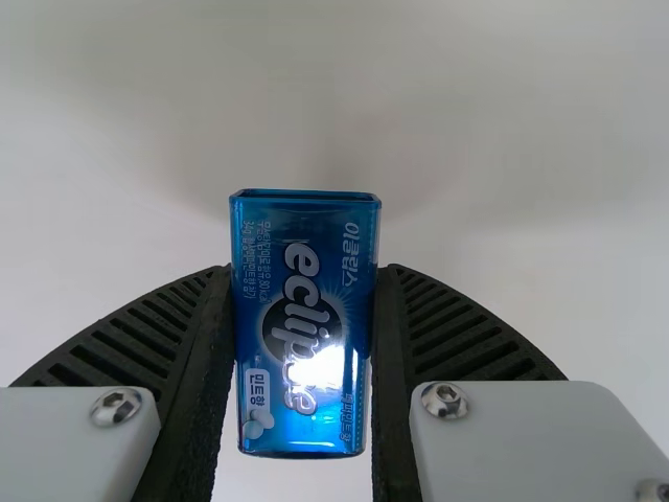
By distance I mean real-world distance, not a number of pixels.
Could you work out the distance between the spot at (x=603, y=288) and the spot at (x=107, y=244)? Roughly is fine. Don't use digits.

Twenty-one centimetres

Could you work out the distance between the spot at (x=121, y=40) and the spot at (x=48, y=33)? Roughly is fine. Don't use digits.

Three centimetres

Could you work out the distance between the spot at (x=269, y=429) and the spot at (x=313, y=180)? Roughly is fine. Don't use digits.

Nine centimetres

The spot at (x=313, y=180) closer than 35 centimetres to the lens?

Yes

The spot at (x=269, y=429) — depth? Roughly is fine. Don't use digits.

Eleven centimetres

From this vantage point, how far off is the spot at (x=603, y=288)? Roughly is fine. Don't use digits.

Eighteen centimetres

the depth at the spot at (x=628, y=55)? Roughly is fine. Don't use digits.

Sixteen centimetres

